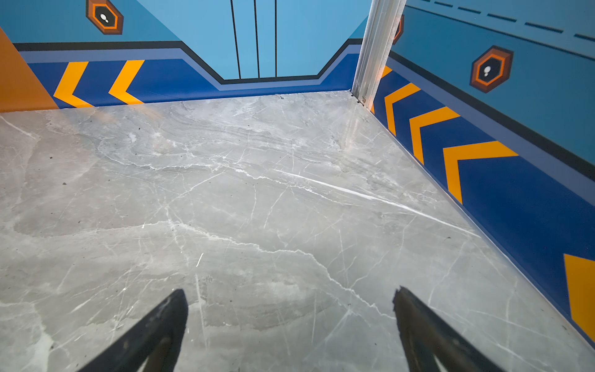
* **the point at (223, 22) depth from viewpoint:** 350 millimetres
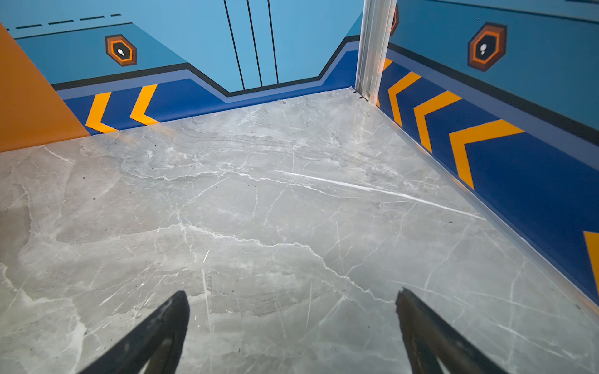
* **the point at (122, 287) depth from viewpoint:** 189 millimetres
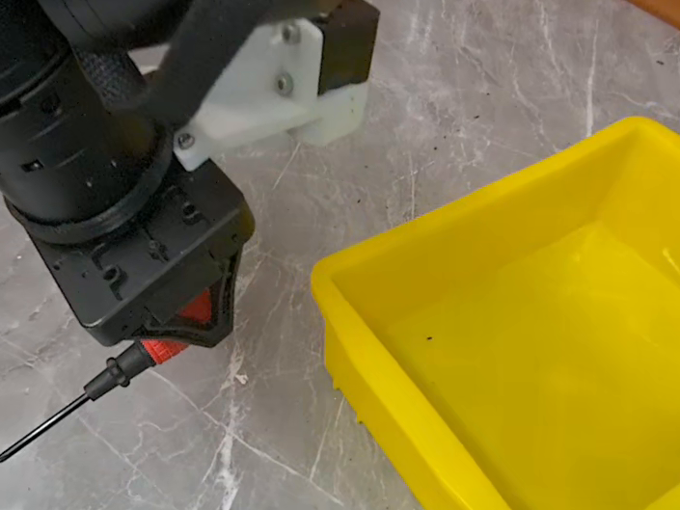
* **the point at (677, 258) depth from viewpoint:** 427 millimetres
